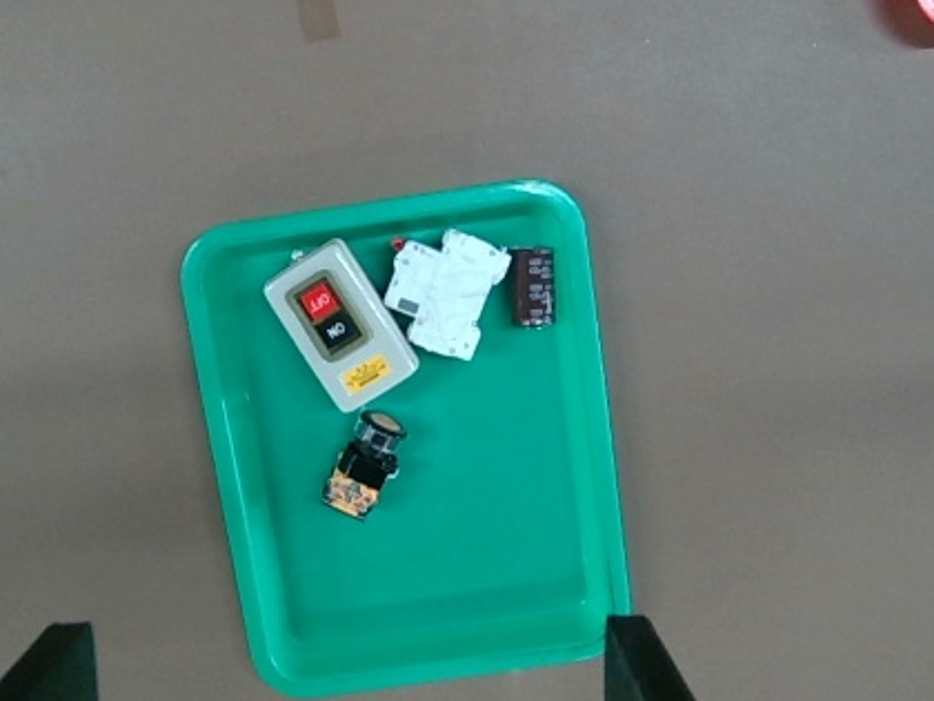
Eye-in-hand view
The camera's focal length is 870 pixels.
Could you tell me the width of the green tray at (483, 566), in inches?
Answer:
10.4 in
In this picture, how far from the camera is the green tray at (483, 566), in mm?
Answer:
612 mm
